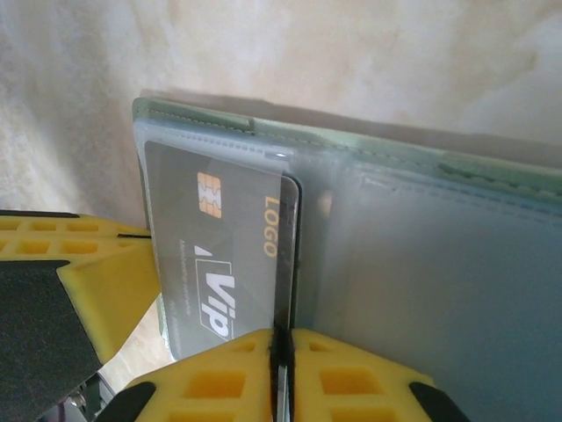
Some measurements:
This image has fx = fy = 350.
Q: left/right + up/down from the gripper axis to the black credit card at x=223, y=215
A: Left by 1.5 cm; up by 3.4 cm.
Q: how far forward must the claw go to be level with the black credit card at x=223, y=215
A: 1.0 cm.
